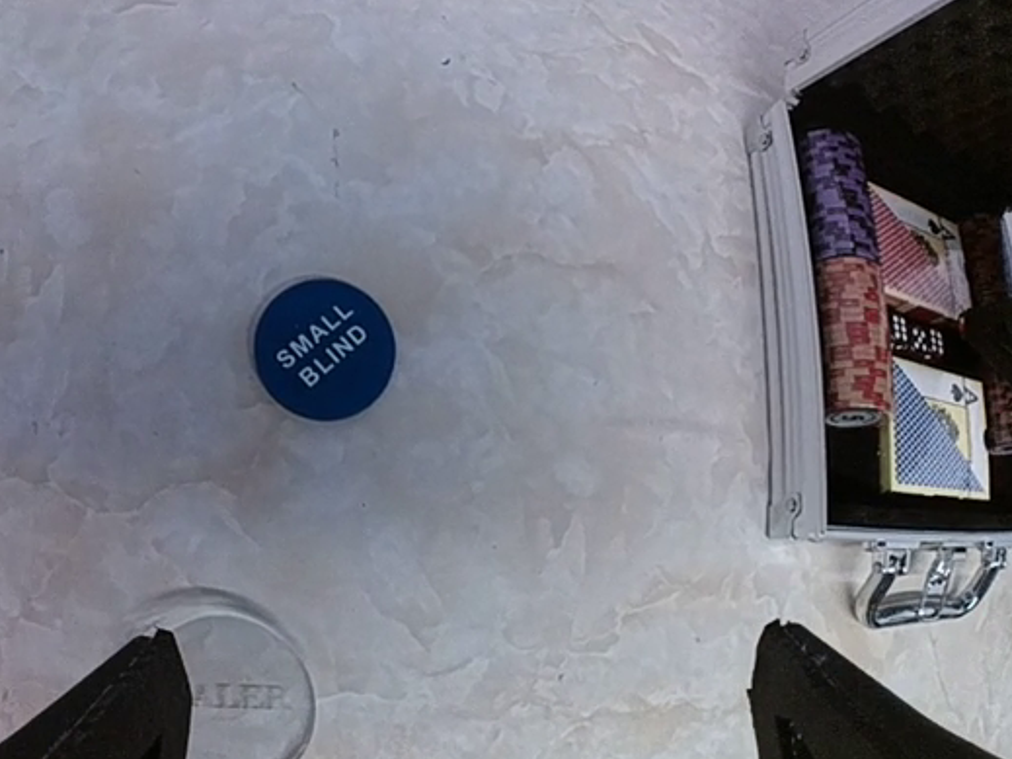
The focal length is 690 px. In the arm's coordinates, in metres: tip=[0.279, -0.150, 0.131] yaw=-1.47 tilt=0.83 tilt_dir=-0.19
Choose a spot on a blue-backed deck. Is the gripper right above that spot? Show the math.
Blue-backed deck: pixel (938, 424)
Where the gripper would land: (348, 616)
Offset right in the picture ≈ 0.272 m
Offset up in the picture ≈ 0.062 m
Picture right, in the arm's axes = (cos(yaw), sin(yaw)) = (cos(-1.47), sin(-1.47)) = (0.101, -0.995)
Picture up, in the arm's axes = (-sin(yaw), cos(yaw)) = (0.995, 0.101)
Move = offset right × picture right + offset up × picture up = 0.272 × (0.101, -0.995) + 0.062 × (0.995, 0.101) = (0.089, -0.264) m
Target = tip + move = (0.279, -0.150) + (0.089, -0.264) = (0.368, -0.414) m
Distance to move = √(0.089² + (-0.264)²) = 0.279 m
Lined up (within 0.02 m)? 0.279 ≥ 0.02, so no
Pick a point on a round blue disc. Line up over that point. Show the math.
Round blue disc: pixel (322, 350)
Where the gripper would land: (348, 616)
Offset right in the picture ≈ -0.010 m
Offset up in the picture ≈ 0.087 m
Picture right, in the arm's axes = (cos(yaw), sin(yaw)) = (cos(-1.47), sin(-1.47)) = (0.101, -0.995)
Picture up, in the arm's axes = (-sin(yaw), cos(yaw)) = (0.995, 0.101)
Move = offset right × picture right + offset up × picture up = -0.010 × (0.101, -0.995) + 0.087 × (0.995, 0.101) = (0.086, 0.019) m
Target = tip + move = (0.279, -0.150) + (0.086, 0.019) = (0.365, -0.131) m
Distance to move = √(0.086² + 0.019²) = 0.088 m
Lined up before moving (within 0.02 m)? 0.088 ≥ 0.02, so no
